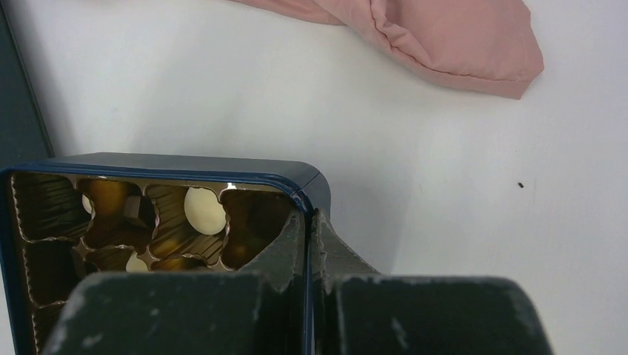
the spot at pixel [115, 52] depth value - 13in
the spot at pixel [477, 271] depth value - 9in
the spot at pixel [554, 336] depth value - 9in
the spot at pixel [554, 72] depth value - 10in
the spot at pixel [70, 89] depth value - 13in
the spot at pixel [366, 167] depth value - 11in
